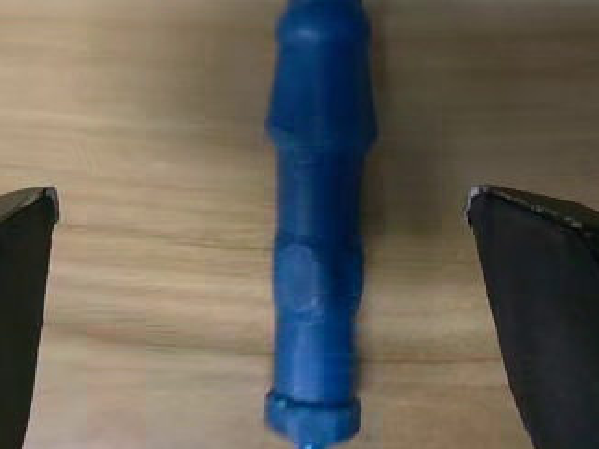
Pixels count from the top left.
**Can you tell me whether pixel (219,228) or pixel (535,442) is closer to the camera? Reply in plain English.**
Weighing pixel (219,228) against pixel (535,442) for camera distance, the nearer is pixel (535,442).

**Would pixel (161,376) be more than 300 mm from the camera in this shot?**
no

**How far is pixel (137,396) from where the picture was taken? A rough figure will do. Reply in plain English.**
Looking through the camera, pixel (137,396) is about 152 mm away.

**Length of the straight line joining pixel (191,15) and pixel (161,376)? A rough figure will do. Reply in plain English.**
A straight line from pixel (191,15) to pixel (161,376) would be 76 mm long.

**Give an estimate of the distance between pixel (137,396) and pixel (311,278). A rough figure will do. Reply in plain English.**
The distance of pixel (137,396) from pixel (311,278) is about 46 mm.

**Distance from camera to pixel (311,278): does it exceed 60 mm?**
yes

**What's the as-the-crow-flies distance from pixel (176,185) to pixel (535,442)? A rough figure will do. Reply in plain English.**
The actual distance between pixel (176,185) and pixel (535,442) is close to 85 mm.

